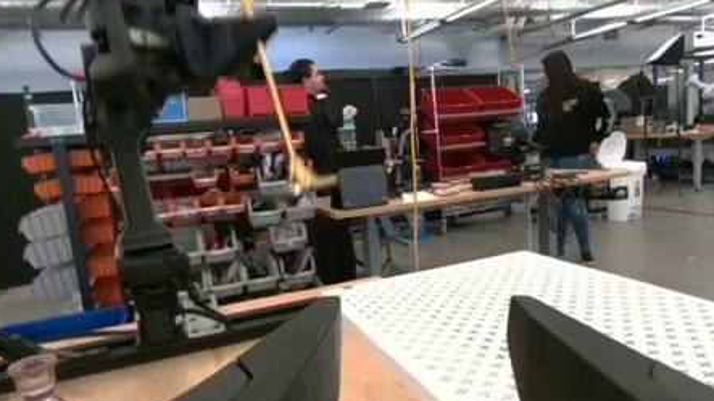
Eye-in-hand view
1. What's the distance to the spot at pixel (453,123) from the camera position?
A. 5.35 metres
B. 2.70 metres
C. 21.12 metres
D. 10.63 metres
A
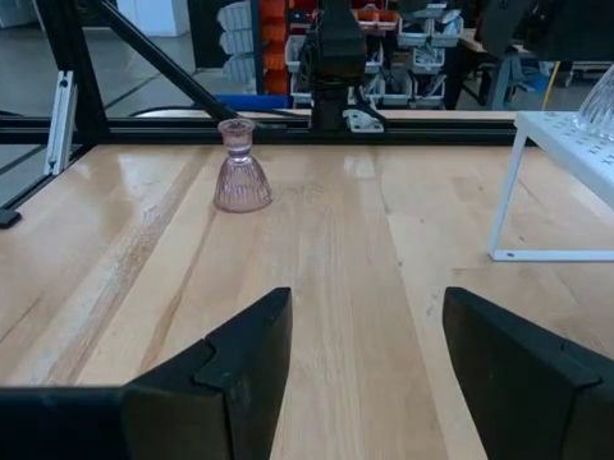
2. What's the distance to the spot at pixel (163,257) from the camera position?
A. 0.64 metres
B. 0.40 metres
B
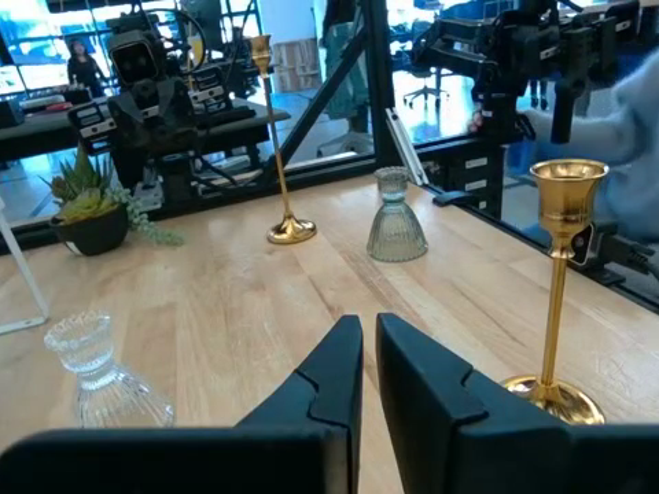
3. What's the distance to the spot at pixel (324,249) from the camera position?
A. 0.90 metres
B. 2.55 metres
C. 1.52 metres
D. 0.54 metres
D
